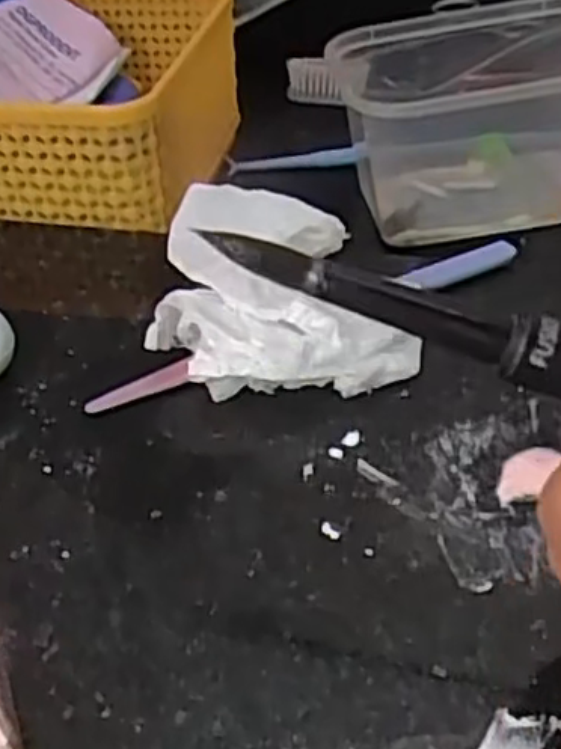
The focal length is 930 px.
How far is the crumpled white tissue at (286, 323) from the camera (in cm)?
25.0
